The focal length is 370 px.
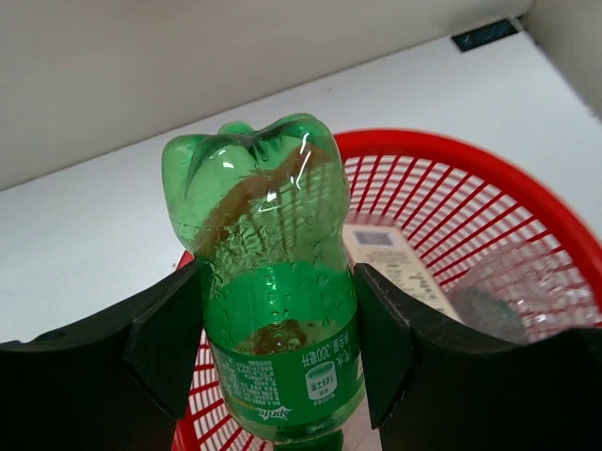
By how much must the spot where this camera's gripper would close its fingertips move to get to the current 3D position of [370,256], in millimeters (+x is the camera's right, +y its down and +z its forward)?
(52, 0, 75)

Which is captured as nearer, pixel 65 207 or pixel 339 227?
pixel 339 227

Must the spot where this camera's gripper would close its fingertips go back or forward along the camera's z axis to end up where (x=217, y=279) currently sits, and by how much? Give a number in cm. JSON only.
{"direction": "back", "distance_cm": 3.0}

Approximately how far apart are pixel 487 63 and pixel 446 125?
128 mm

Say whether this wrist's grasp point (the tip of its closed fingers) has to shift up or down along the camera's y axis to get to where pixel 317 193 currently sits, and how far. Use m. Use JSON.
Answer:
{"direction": "up", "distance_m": 0.028}

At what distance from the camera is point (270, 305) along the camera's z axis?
0.112 metres

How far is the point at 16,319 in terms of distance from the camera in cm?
38.1

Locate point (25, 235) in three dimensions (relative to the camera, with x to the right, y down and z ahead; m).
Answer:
(-0.300, 0.007, 0.409)

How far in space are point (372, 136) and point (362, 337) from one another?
160mm

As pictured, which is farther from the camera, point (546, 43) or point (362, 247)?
point (546, 43)

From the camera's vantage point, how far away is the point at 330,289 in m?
0.118

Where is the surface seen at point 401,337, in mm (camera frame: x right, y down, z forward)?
(22, 22, 74)

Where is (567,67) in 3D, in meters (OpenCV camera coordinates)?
(0.386, -0.228, 0.514)

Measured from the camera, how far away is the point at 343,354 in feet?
0.388

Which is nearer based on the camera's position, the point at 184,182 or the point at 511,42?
the point at 184,182

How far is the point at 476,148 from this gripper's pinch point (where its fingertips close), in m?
0.167

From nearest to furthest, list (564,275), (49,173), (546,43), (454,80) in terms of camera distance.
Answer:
(564,275) → (49,173) → (454,80) → (546,43)

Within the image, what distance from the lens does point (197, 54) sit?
399 mm

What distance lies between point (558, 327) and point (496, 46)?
0.459 meters

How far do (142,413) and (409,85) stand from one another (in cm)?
51.2

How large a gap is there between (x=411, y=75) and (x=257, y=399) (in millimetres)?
496

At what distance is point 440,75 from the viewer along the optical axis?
1.650 ft

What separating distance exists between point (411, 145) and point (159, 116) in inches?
13.01

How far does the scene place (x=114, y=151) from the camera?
17.66 inches

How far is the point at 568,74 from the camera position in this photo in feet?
1.694

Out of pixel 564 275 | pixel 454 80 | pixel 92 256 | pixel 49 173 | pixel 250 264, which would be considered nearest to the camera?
pixel 250 264

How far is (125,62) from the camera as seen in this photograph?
36.9 centimetres
